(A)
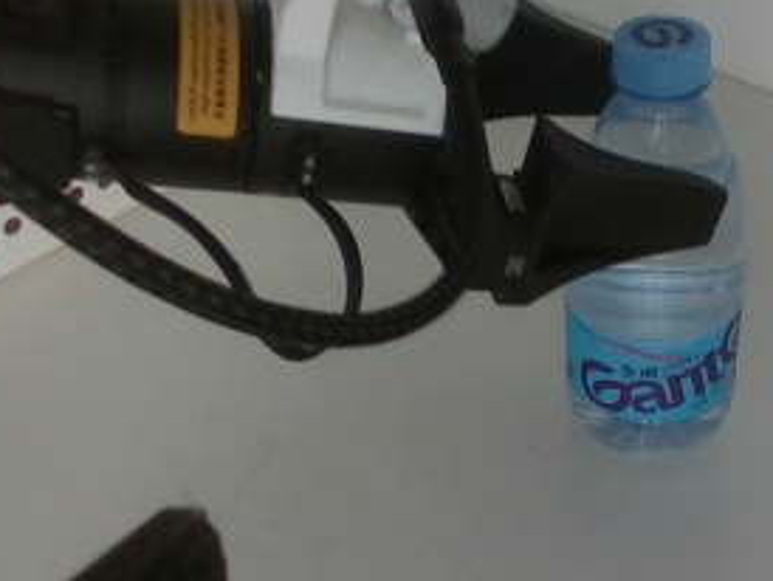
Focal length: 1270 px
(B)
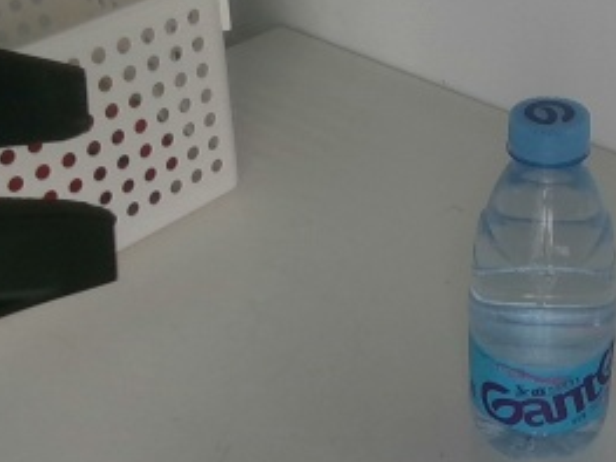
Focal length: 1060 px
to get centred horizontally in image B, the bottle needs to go left.
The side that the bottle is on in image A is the right.
